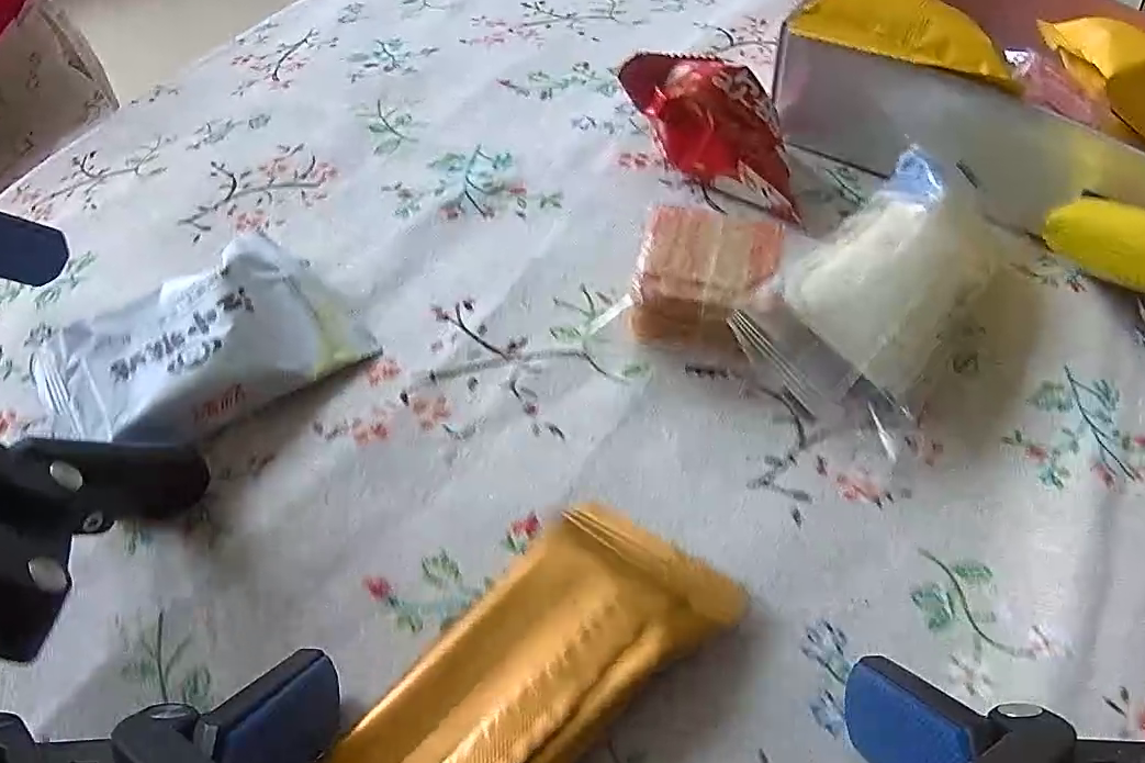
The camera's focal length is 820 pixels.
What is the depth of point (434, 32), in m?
0.321
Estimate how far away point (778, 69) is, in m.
0.247
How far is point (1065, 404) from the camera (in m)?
0.199
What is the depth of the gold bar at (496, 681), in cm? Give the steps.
Physical size ≈ 3.4 cm
Endpoints: (444, 630), (577, 760)
Size in pixels = √((577 − 444)² + (760 − 630)²) = 186 px
Distance from the camera = focal length × physical size ÷ size in pixels = 820 × 3.4 ÷ 186 = 15.0 cm
